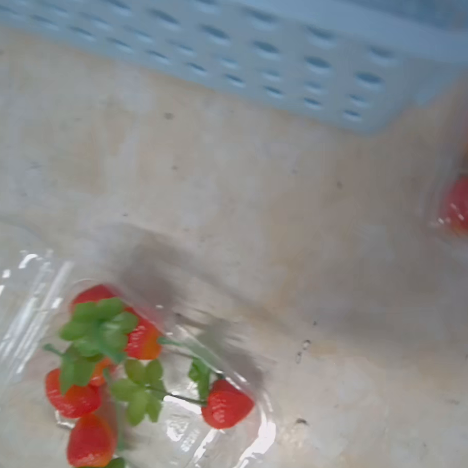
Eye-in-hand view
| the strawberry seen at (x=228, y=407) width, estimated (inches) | 0.7 |
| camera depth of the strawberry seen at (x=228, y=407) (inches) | 6.0 |
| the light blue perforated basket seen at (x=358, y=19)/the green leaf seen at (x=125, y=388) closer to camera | light blue perforated basket |
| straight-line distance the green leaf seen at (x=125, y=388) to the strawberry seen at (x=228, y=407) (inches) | 1.8 |
